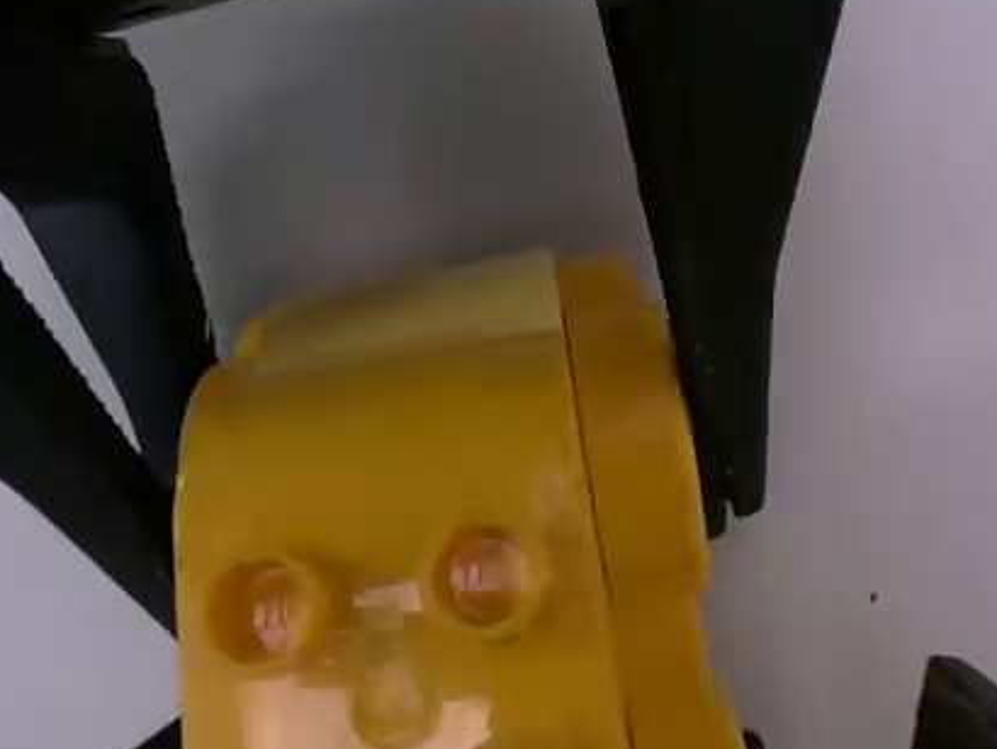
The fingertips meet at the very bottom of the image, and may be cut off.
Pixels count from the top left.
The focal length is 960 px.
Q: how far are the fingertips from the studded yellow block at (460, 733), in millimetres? 27
